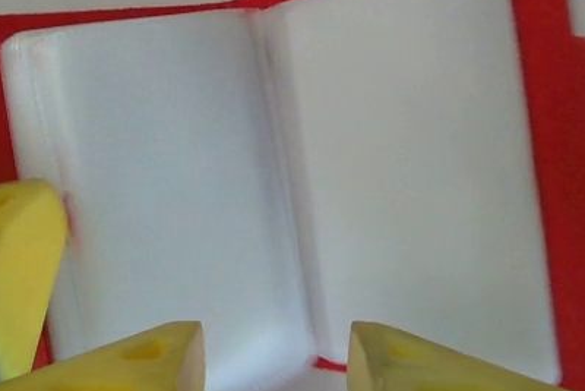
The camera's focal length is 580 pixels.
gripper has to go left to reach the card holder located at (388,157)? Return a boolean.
false
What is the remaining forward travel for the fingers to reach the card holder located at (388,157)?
60 millimeters
